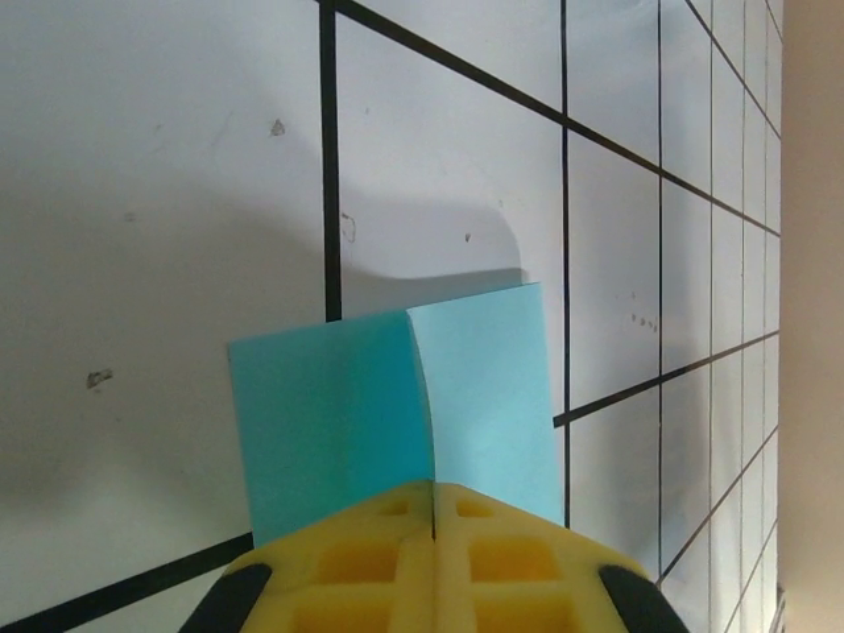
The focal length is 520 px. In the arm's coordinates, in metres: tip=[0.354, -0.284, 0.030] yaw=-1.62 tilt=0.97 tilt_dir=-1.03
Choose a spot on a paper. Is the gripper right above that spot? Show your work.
Paper: at (383, 402)
Going straight down, the gripper lands at: (359, 489)
Error right in the picture ≈ 0.007 m
Error up in the picture ≈ 0.016 m
Picture right, in the arm's axes = (cos(yaw), sin(yaw)) = (cos(-1.62), sin(-1.62)) = (-0.049, -0.999)
Picture up, in the arm's axes = (-sin(yaw), cos(yaw)) = (0.999, -0.049)
Move = error right × picture right + error up × picture up = 0.007 × (-0.049, -0.999) + 0.016 × (0.999, -0.049) = (0.016, -0.008) m
New position = tip + move = (0.354, -0.284) + (0.016, -0.008) = (0.370, -0.292) m
Length of the move = √(0.016² + (-0.008)²) = 0.018 m
Lined up (within 0.02 m)? 0.018 < 0.02, so yes
